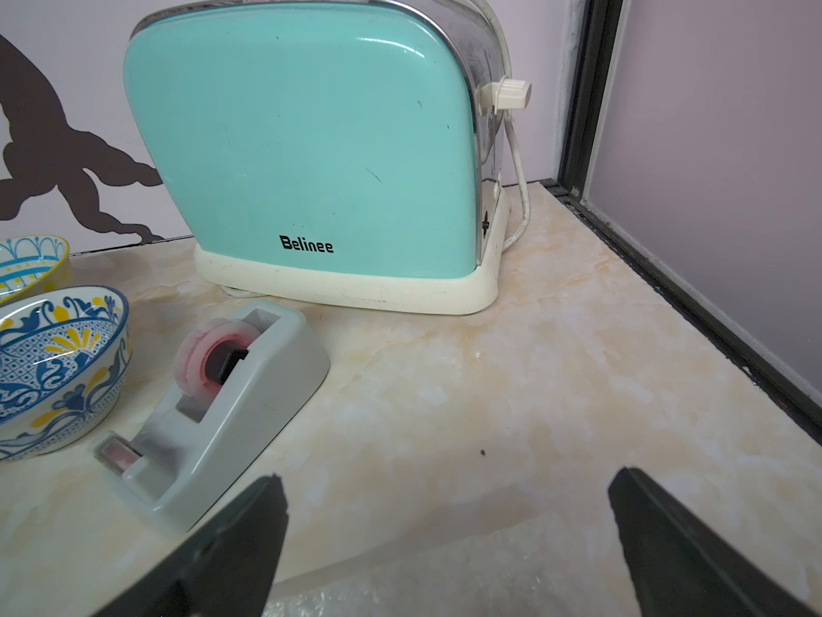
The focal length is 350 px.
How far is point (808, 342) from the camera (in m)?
0.258
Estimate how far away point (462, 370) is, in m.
0.249
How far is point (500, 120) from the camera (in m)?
0.275
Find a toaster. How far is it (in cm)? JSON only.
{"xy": [319, 116], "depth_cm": 20.6}
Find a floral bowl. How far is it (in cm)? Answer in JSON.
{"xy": [48, 347], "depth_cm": 24.8}
